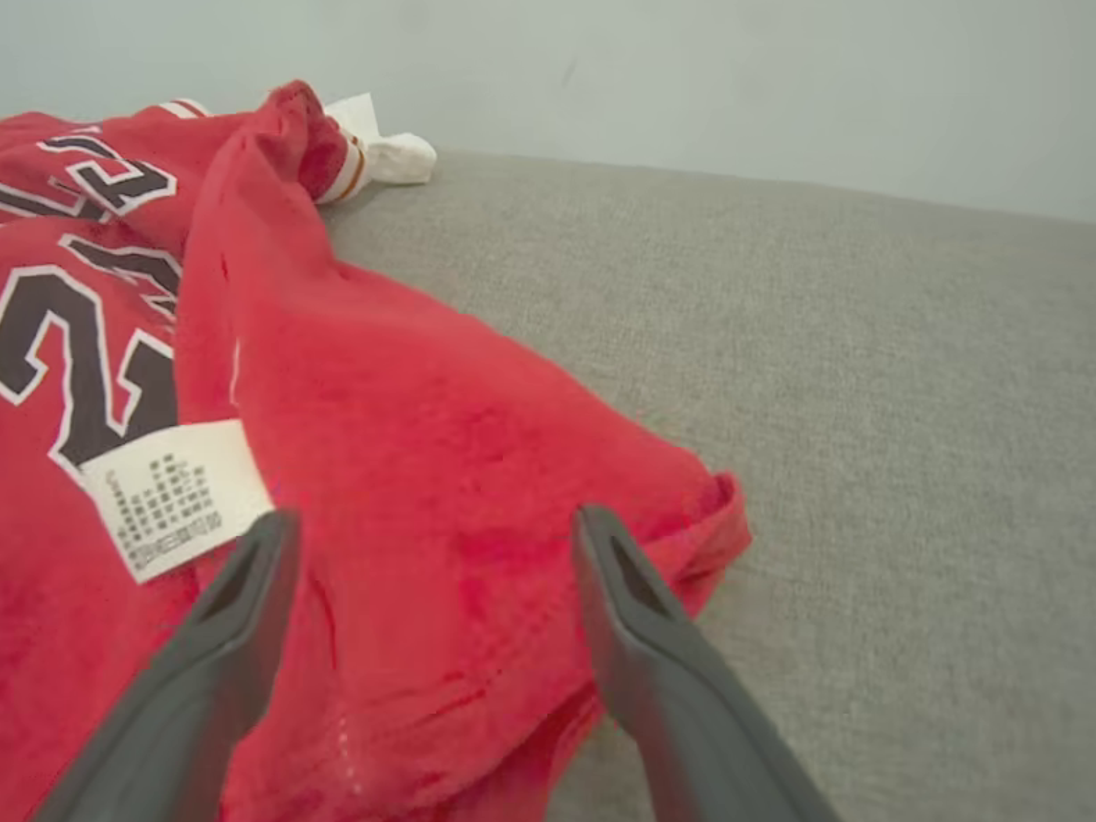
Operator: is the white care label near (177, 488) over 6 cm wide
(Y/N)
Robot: N.
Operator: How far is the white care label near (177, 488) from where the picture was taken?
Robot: It's 4.9 in away.
